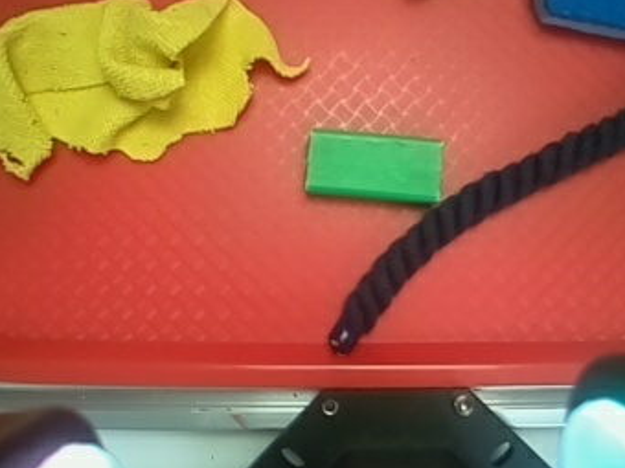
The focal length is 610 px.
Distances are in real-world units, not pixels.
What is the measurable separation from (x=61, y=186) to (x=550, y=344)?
244 millimetres

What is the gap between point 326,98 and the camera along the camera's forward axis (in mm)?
288

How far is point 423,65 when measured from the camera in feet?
0.94

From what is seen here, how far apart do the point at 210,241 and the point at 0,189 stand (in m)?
0.10

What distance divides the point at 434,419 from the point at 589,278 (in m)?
0.10

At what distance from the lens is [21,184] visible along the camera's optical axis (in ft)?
0.97

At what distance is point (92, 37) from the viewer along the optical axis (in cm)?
28.3

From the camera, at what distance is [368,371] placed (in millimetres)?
274

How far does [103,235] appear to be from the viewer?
29.3 cm

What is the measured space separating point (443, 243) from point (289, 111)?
0.10m

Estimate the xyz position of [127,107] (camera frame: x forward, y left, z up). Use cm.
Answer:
(27.8, 8.4, 5.7)

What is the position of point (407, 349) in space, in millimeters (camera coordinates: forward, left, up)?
(279, -43, -54)

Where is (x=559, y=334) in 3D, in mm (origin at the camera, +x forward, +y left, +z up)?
(279, -116, -48)

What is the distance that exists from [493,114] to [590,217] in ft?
0.22

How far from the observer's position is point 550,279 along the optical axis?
11.02 inches

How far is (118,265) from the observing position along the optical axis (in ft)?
0.96

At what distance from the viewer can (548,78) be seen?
0.28 meters
